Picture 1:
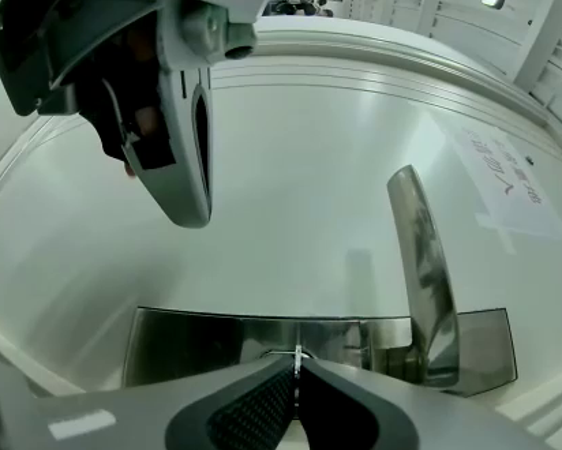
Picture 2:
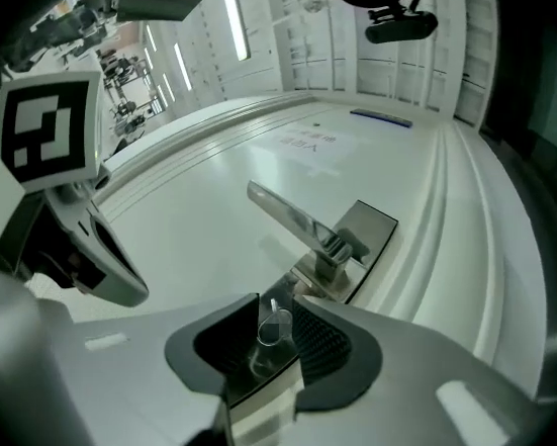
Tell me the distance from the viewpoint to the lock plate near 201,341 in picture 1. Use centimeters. approximately 12.3 cm
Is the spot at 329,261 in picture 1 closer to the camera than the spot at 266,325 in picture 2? nope
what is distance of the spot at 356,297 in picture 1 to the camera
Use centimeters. approximately 14.2 cm
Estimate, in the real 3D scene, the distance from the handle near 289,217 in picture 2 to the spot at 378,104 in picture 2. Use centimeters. approximately 100.2 cm
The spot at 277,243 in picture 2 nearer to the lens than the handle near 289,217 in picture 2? nope
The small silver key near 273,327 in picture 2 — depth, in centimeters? approximately 12.3 cm
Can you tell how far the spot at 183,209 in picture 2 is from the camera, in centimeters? approximately 28.3 cm
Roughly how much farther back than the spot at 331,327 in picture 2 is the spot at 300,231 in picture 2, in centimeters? approximately 6.6 cm
